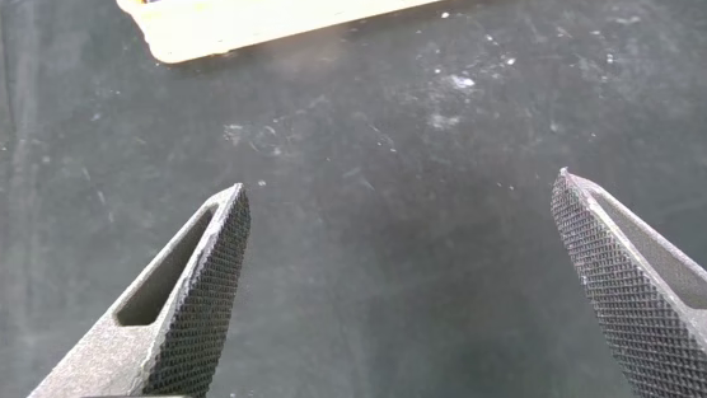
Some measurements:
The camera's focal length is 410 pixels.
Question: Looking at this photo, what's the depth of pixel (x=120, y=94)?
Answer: 43.1 centimeters

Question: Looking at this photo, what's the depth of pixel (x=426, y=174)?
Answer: 37.3 centimeters

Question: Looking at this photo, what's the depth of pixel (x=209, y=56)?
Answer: 44.7 centimeters

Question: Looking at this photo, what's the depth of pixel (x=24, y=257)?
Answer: 35.9 centimeters

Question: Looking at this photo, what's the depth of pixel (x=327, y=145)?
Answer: 39.3 centimeters

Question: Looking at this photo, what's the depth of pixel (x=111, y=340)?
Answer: 7.5 centimeters

